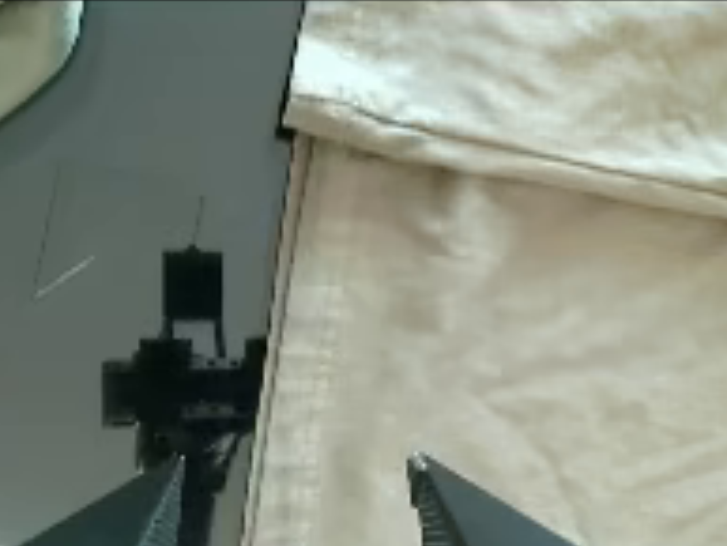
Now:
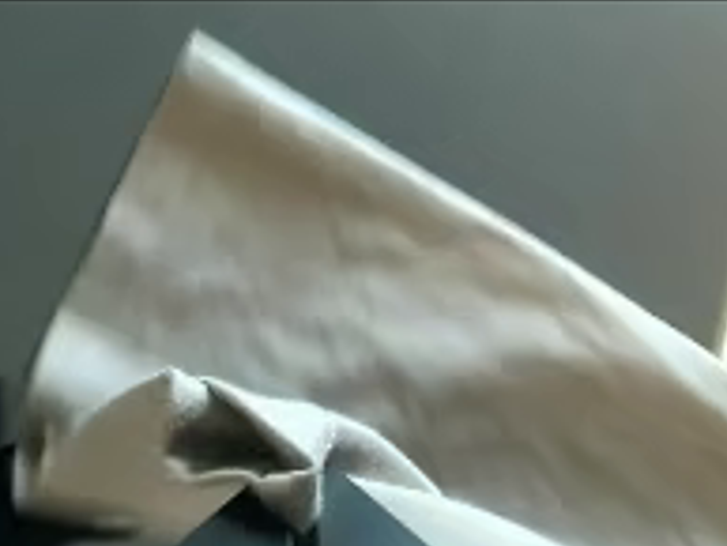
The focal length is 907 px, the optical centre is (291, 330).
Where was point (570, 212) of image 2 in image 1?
out of view
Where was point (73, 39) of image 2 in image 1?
out of view
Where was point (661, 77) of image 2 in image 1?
out of view
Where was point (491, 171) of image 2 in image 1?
out of view
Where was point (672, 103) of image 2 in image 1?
out of view
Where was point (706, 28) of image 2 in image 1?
out of view
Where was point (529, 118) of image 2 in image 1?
out of view
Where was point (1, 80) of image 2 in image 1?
out of view
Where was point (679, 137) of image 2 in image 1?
out of view
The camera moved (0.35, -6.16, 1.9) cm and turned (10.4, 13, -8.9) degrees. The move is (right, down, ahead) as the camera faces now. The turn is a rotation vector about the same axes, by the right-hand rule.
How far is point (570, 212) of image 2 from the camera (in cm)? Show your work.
Same point in image 1: out of view, so can't triangulate
Depth ≈ 38.8 cm
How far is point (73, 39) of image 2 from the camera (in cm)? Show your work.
Same point in image 1: out of view, so can't triangulate
Depth ≈ 32.8 cm
